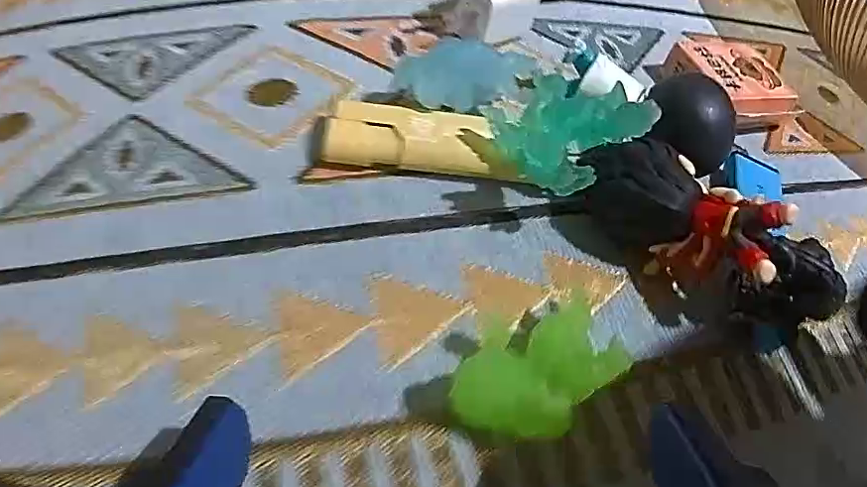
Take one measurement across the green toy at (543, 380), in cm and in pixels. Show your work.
Real span ≈ 3.2 cm
Edge pixels: (489, 327), (574, 410)
Span in the image = √((574 - 489)² + (410 - 327)²) = 119 px
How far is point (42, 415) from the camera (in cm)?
12.2
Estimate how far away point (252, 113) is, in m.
0.195
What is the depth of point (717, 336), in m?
0.176
